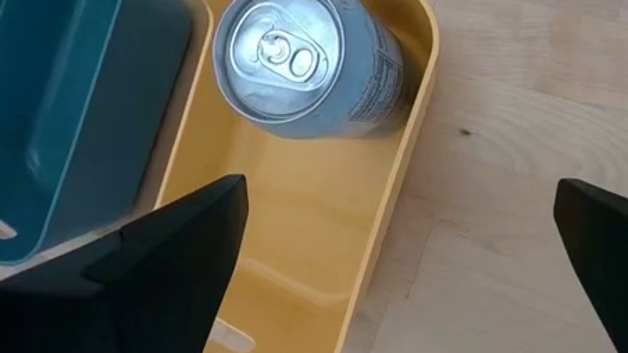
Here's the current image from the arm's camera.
Operator: Give me the fingertip distance to the silver can near (307,56).
Robot: about 7.2 cm
Operator: Are the gripper fingertips closer than 20 cm to the blue tray near (32,178)?
Robot: no
Operator: How far does the hand need to go straight ahead to be even with the orange tray near (323,181)?
Robot: about 15.8 cm
Operator: How far left or right of the fingertips is the orange tray near (323,181)?
Robot: 3.4 cm to the left
